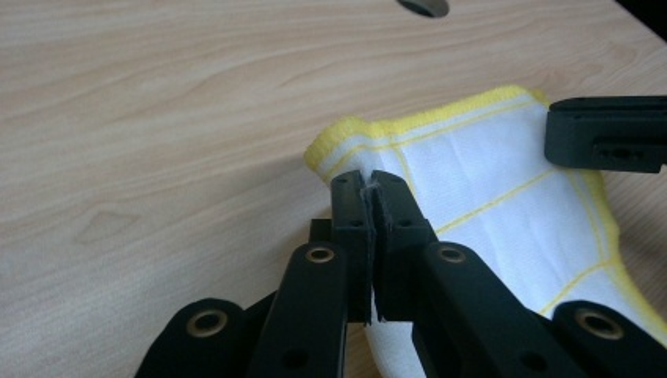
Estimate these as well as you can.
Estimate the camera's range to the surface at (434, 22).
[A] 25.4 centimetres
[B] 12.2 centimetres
[A] 25.4 centimetres
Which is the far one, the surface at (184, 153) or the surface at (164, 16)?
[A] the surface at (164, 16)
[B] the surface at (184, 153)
[A] the surface at (164, 16)
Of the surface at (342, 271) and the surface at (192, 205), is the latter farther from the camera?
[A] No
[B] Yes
[B] Yes
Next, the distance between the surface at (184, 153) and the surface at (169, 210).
2.8 centimetres
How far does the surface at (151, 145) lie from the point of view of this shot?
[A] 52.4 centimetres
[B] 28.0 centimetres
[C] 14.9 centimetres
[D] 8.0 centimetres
[C] 14.9 centimetres
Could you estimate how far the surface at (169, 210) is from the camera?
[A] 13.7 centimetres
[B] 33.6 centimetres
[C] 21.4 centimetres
[A] 13.7 centimetres
